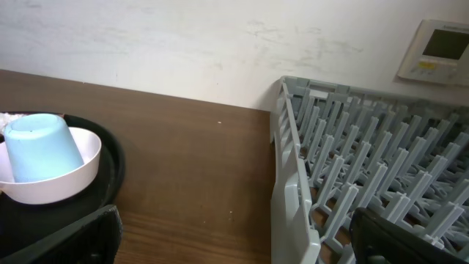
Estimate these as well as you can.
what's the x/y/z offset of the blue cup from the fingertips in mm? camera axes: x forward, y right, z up 164, -206, 7
